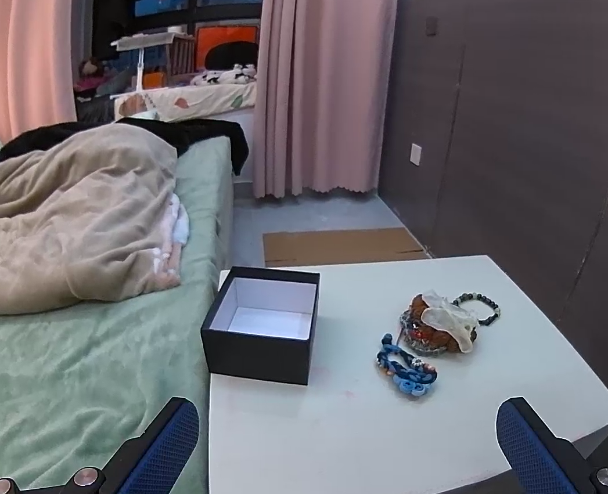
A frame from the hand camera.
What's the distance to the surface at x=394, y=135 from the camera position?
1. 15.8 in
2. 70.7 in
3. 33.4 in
2

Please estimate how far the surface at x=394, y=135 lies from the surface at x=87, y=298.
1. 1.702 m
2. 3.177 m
1

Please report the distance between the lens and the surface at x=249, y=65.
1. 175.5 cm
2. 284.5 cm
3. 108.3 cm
1

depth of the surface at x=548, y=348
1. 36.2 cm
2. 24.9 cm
1

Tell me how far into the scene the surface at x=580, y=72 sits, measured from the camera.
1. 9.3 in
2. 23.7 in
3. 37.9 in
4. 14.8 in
2

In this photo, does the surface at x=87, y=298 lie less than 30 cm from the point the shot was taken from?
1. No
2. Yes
1

